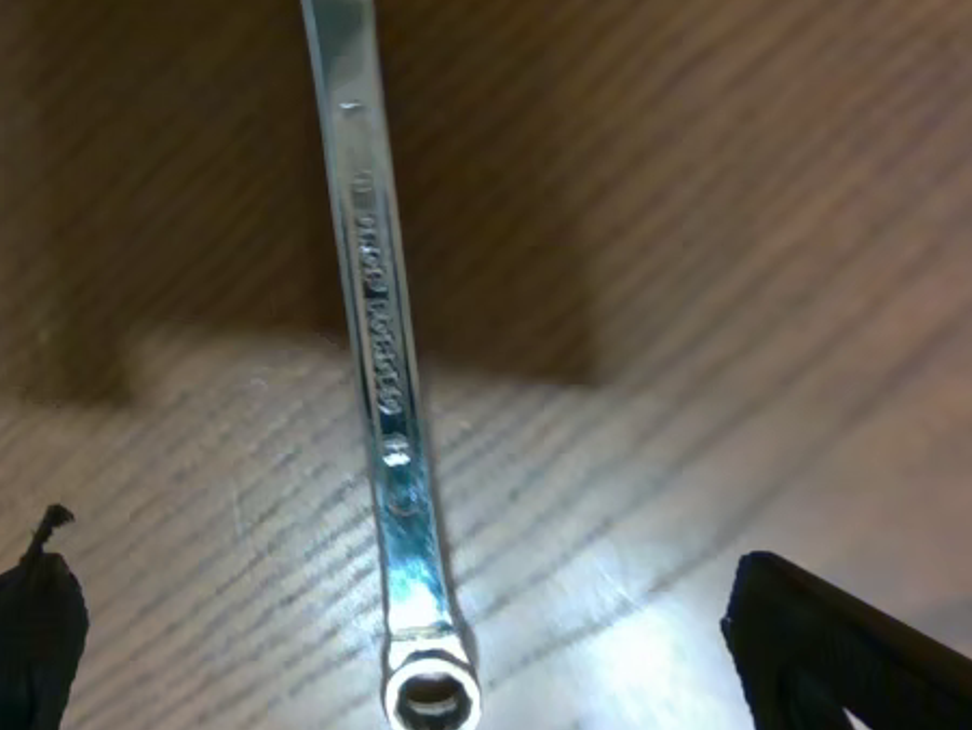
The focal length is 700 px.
Input: by how far is the wrench at <433, 700> above or below the gripper axis in the wrist cam image
Answer in a sentence.
Output: Move 0.048 meters down.
Input: How far do the fingertips need to slide left or right to match up with the wrench at <433, 700>? Tell me briefly.
Output: 0.007 meters to the right, approximately.
